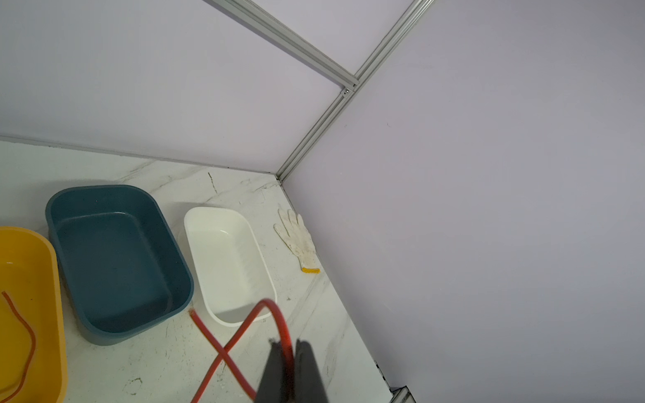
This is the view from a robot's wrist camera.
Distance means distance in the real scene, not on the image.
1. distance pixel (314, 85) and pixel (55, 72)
Around 57.6 centimetres
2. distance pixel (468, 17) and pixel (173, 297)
Around 87.2 centimetres
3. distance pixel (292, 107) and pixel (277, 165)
Around 24.2 centimetres
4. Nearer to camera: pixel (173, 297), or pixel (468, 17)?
Pixel (173, 297)
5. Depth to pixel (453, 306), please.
Around 72.8 centimetres
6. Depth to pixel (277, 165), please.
Around 100.6 centimetres
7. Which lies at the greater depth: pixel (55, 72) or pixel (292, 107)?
Pixel (292, 107)
